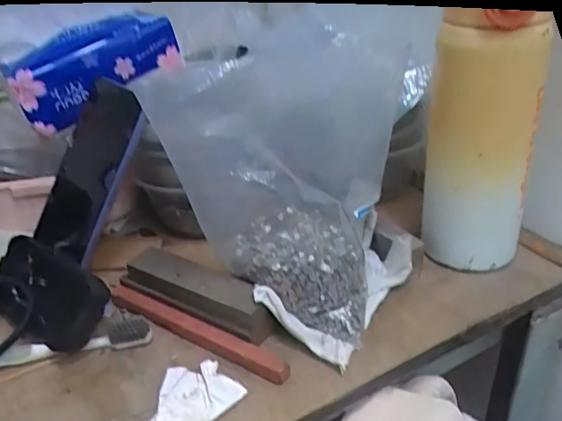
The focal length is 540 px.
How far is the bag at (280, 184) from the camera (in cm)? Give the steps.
Endpoints: (321, 25), (321, 331)
True span ≈ 21.5 cm
Apparent span = 331 - 25 = 306 px
Distance = focal length * true span / apparent span = 540 * 21.5 / 306 = 37.9 cm
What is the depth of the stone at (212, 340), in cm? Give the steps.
Endpoints: (113, 288), (289, 375)
True span ≈ 13.0 cm
Apparent span = sqrt((289 - 113)^2 + (375 - 288)^2) = 196 px
Distance = focal length * true span / apparent span = 540 * 13.0 / 196 = 35.8 cm
